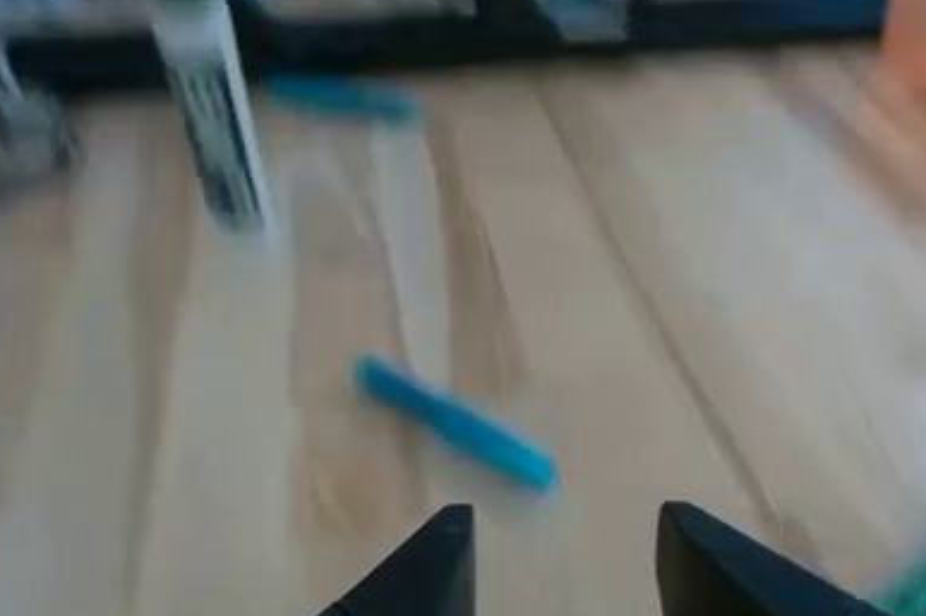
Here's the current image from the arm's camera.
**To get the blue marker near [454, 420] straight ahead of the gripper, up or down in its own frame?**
Down.

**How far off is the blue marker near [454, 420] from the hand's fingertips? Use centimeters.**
15.2 cm.

